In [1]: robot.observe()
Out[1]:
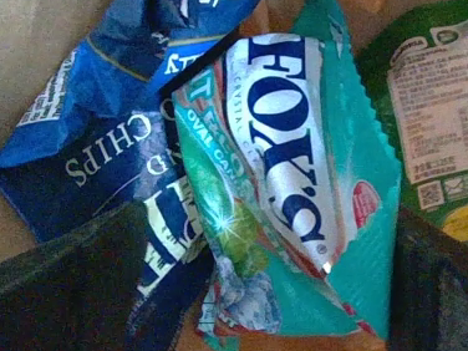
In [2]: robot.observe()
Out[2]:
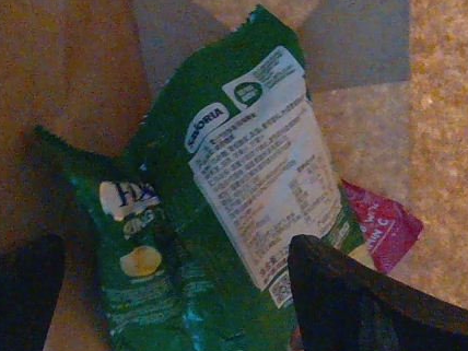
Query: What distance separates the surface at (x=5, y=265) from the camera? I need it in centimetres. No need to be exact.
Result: 10
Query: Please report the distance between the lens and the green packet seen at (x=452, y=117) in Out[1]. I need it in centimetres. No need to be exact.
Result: 22
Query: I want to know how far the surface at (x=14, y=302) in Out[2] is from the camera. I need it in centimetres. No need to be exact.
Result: 10
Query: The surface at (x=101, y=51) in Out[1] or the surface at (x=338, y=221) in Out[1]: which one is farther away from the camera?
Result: surface at (x=101, y=51) in Out[1]
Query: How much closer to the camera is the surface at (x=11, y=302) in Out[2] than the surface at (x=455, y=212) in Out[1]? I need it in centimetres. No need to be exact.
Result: 13
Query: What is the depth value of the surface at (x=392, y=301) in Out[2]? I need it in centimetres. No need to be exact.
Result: 9
